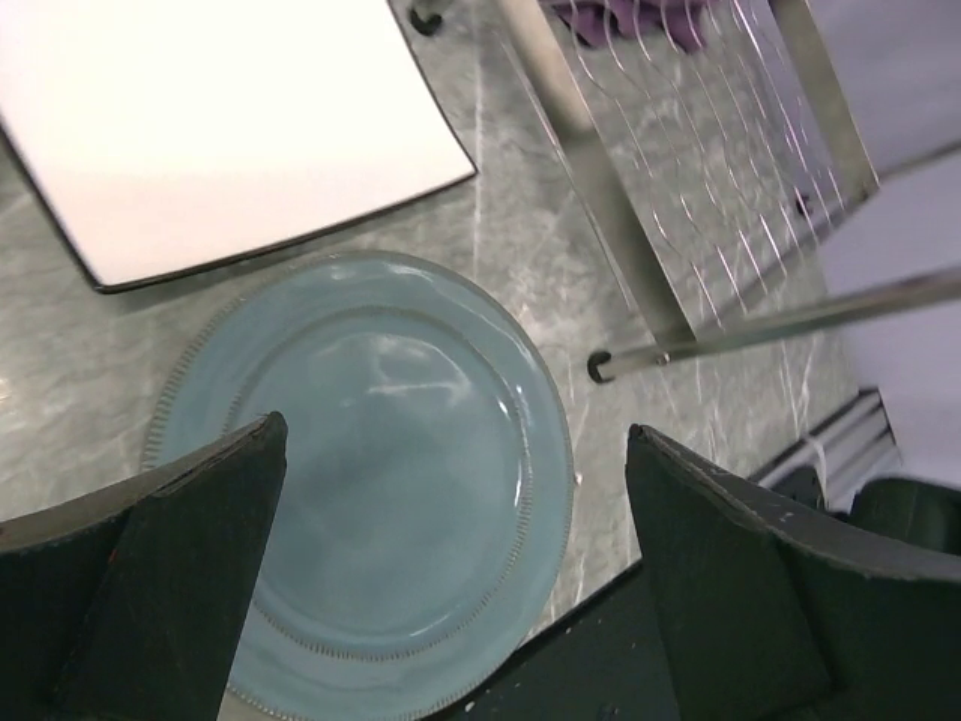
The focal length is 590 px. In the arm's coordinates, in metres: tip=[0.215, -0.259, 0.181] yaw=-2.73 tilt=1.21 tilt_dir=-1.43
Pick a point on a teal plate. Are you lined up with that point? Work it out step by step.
Teal plate: at (418, 536)
Going straight down, the gripper lands at: (280, 465)
Error right in the image ≈ 0.073 m
Error up in the image ≈ -0.033 m
Image right, in the arm's axes = (cos(yaw), sin(yaw)) = (cos(-2.73), sin(-2.73)) = (-0.916, -0.400)
Image up, in the arm's axes = (-sin(yaw), cos(yaw)) = (0.400, -0.916)
Move = error right × image right + error up × image up = 0.073 × (-0.916, -0.400) + (-0.033) × (0.400, -0.916) = (-0.080, 0.001) m
Goal = tip + move = (0.215, -0.259) + (-0.080, 0.001) = (0.135, -0.258) m
Length of the move = √((-0.080)² + 0.001²) = 0.080 m
Lined up (within 0.02 m)? 0.080 ≥ 0.02, so no
